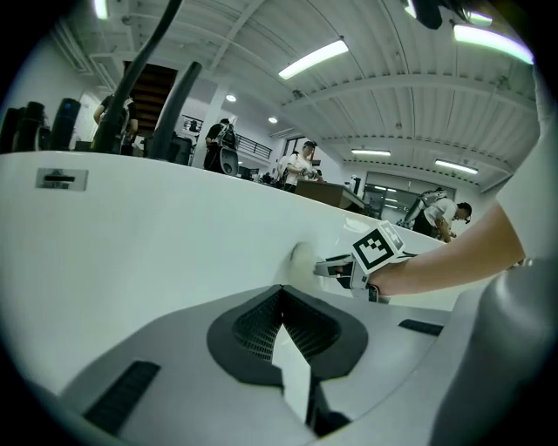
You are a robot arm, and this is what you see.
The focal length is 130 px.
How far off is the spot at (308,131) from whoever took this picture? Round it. 3.45 meters
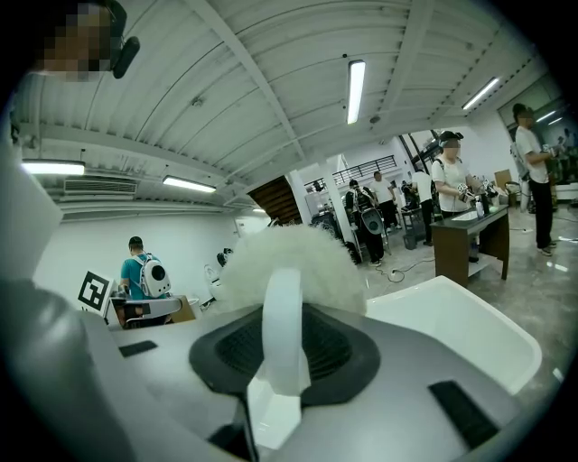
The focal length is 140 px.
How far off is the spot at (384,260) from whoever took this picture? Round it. 2.23 meters
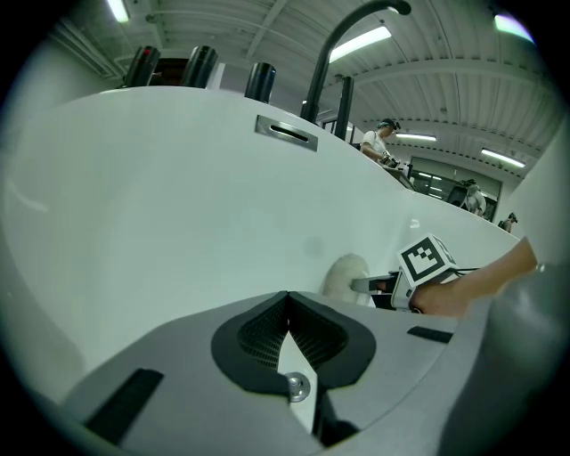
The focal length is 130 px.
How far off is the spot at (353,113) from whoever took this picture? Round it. 2.86 meters
